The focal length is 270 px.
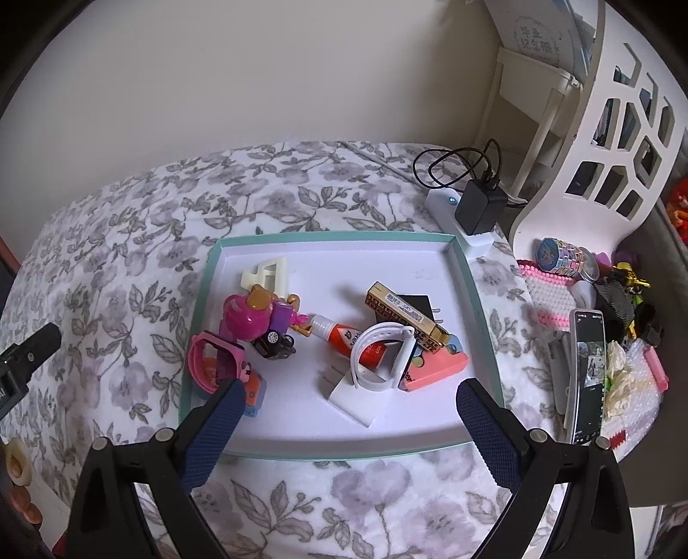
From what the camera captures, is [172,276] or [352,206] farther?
[352,206]

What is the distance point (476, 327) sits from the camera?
0.256 m

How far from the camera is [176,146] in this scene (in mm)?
431

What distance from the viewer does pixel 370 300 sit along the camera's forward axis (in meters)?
0.230

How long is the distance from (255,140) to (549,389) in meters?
0.671

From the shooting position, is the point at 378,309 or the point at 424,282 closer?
the point at 378,309

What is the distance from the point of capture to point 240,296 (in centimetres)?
19.8

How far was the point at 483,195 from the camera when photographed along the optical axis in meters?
0.253

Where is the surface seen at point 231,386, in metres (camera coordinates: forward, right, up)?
(0.093, -0.046, -0.033)

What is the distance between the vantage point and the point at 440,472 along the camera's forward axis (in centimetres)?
19.5

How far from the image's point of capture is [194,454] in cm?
6.2

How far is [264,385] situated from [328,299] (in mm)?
110

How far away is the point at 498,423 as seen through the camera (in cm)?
7.2

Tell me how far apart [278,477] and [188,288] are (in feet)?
0.782

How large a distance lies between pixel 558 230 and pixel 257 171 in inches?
20.39

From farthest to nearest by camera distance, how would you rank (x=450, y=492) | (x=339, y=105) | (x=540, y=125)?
1. (x=339, y=105)
2. (x=540, y=125)
3. (x=450, y=492)

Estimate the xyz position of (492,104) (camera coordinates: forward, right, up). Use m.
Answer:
(0.391, 0.313, 0.435)

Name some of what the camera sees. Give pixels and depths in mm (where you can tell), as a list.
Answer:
- toy car (275, 344): 223 mm
- bed (129, 241): 322 mm
- phone (587, 374)
- charger (477, 207): 268 mm
- tray (469, 280): 273 mm
